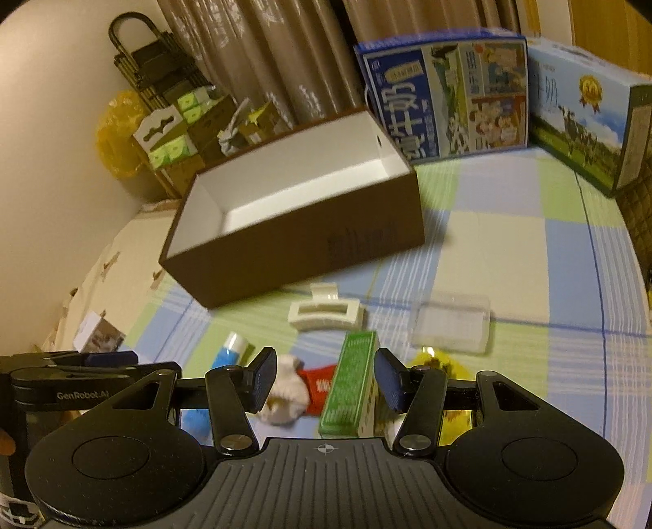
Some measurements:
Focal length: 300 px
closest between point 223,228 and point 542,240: Point 542,240
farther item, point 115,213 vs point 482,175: Point 115,213
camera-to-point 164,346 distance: 43 cm
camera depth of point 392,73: 37 cm
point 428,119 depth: 43 cm
